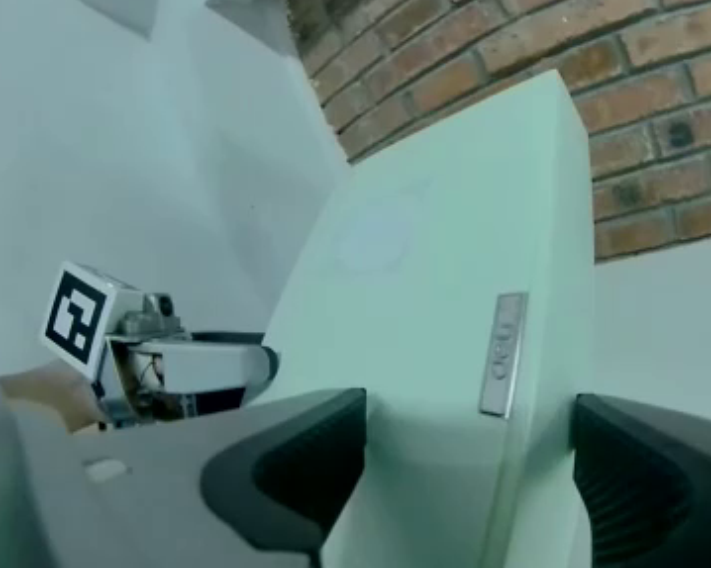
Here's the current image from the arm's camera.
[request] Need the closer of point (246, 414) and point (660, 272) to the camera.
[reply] Point (246, 414)
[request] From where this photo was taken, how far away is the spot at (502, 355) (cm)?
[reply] Approx. 7.4 centimetres
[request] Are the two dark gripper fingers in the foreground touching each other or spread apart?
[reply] The two fingers are spread apart.
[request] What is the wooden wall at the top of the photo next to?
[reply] That wall is brick, not wooden.
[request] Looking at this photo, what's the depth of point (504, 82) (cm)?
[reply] Approx. 30.1 centimetres
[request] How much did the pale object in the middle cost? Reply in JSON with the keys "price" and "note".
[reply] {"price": null, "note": "The price can't be told from the photo."}
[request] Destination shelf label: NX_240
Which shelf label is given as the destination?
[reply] The destination shelf label is NX_240.
